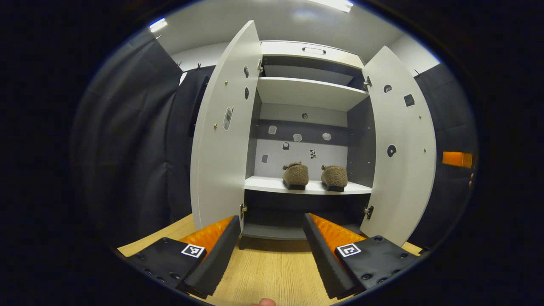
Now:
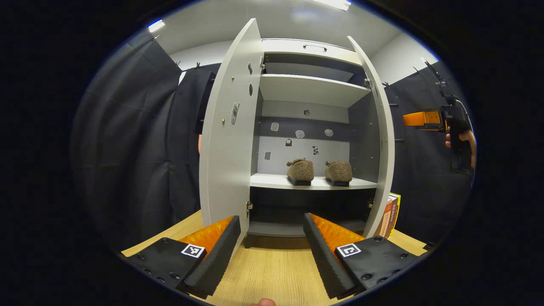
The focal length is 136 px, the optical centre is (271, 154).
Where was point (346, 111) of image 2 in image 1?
[344, 114]
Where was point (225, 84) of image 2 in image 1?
[218, 89]
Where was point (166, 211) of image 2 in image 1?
[164, 211]
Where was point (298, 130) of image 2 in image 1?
[296, 133]
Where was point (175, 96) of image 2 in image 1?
[176, 97]
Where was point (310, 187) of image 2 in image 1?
[304, 191]
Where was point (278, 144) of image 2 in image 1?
[275, 147]
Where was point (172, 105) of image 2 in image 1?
[172, 105]
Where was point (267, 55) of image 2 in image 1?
[266, 57]
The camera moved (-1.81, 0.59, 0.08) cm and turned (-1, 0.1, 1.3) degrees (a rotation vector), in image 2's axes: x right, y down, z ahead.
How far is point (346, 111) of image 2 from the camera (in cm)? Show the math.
Match in image 1: (344, 114)
Lens distortion: too large to triangulate
Depth by eye ≈ 68.6 cm
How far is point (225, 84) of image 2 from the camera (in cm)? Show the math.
Match in image 1: (218, 89)
Lens distortion: too large to triangulate
Depth by eye ≈ 21.4 cm
